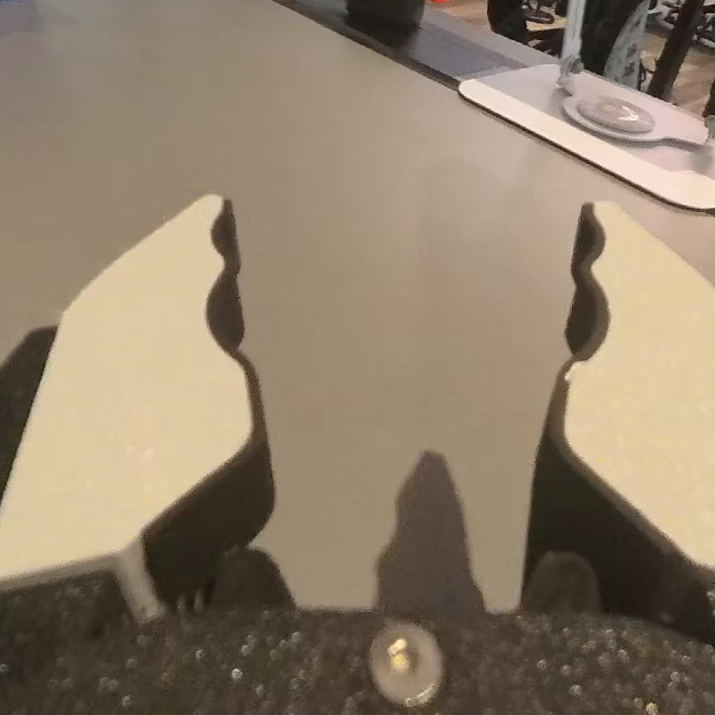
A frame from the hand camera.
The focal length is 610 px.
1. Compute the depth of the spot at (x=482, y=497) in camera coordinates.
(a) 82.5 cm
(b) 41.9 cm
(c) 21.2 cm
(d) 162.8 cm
c
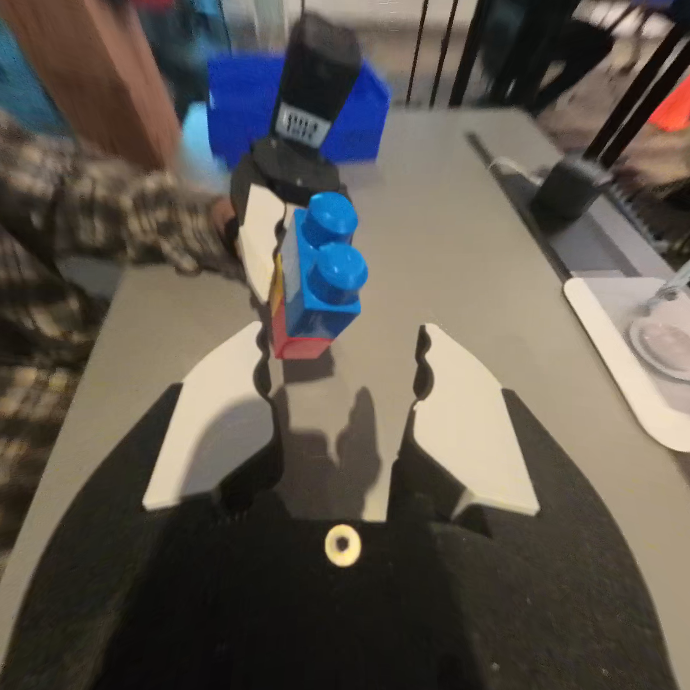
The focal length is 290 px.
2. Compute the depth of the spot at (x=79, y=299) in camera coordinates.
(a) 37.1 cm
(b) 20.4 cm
a
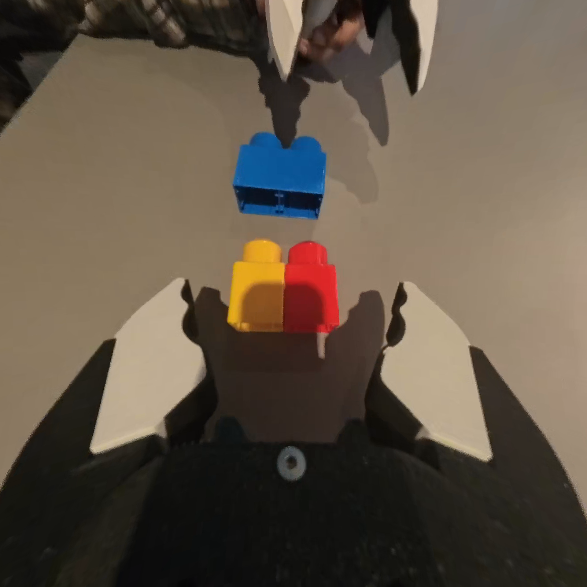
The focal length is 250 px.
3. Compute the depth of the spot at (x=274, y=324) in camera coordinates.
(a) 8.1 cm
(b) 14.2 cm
b
